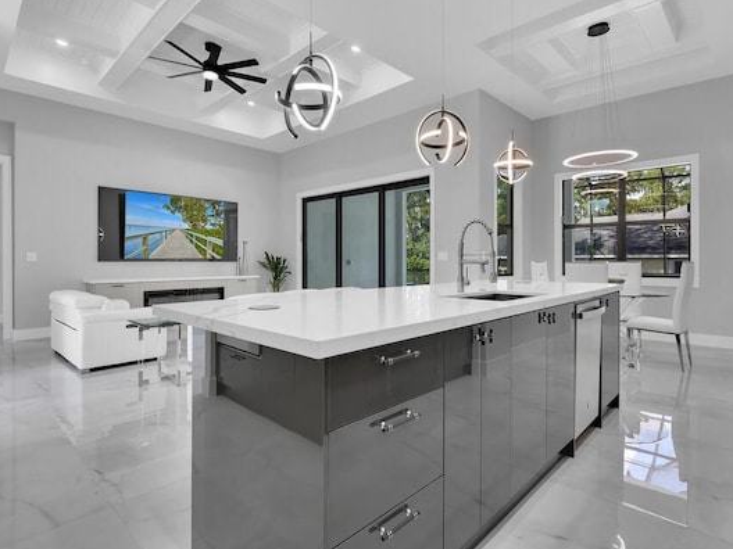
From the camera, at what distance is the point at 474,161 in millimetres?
5360

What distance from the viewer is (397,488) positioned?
119 cm

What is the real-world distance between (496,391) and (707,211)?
533 cm

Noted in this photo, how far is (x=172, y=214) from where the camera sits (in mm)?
6626

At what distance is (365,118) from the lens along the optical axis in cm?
633

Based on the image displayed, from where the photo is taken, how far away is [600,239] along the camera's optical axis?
6344 millimetres

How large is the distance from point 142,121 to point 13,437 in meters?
5.17

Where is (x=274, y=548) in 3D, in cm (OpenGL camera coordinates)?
(-24, -71, -113)

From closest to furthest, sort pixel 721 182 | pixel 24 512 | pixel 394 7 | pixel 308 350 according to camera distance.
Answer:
pixel 308 350 < pixel 24 512 < pixel 394 7 < pixel 721 182

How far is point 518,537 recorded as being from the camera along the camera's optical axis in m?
1.67

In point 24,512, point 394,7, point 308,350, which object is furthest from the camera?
point 394,7

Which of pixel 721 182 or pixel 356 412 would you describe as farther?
pixel 721 182

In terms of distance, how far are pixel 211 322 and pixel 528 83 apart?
5.37m

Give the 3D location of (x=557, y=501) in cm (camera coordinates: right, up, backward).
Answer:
(83, -98, -192)

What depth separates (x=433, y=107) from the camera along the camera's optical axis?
19.1 ft

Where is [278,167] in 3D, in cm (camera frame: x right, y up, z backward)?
(-174, 212, -821)

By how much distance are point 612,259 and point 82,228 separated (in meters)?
7.52

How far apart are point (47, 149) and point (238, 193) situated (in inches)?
113

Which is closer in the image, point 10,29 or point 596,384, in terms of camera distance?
point 596,384

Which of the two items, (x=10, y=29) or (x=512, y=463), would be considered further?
(x=10, y=29)

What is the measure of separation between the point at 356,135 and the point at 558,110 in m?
3.03

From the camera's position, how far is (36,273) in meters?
5.38

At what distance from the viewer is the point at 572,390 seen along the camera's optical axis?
2305 mm
